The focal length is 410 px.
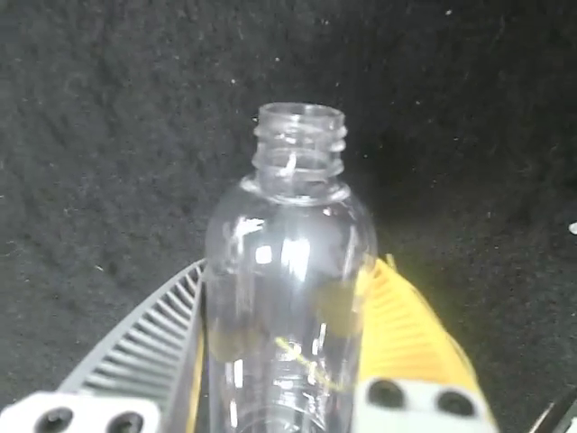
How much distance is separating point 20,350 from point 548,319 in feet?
0.689

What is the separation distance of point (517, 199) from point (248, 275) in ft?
0.285

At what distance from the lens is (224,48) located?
12.2cm

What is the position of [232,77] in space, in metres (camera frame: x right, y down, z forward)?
(-0.014, -0.040, 0.125)

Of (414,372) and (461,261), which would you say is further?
(461,261)

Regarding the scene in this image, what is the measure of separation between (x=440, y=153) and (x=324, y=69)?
43 millimetres

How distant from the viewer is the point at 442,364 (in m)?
0.087

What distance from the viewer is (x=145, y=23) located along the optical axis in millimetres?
122

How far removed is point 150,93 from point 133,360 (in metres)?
0.081

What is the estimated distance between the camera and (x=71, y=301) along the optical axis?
6.51 inches

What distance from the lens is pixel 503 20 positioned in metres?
0.109

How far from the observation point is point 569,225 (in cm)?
12.7

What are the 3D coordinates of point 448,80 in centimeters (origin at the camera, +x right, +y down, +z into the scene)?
(4.8, -3.7, 11.7)

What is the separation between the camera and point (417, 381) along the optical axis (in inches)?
3.30

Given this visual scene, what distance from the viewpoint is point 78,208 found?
149 mm

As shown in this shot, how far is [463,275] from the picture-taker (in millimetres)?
138

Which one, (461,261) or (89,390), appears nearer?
(89,390)

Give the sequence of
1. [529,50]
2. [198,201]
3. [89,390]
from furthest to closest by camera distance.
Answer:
[198,201], [529,50], [89,390]

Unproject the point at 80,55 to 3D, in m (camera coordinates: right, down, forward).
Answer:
(-0.061, -0.048, 0.128)

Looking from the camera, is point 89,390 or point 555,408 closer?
point 89,390

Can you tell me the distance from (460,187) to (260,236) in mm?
68

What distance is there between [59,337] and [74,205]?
0.064 metres

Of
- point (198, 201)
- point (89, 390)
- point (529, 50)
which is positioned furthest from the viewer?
point (198, 201)
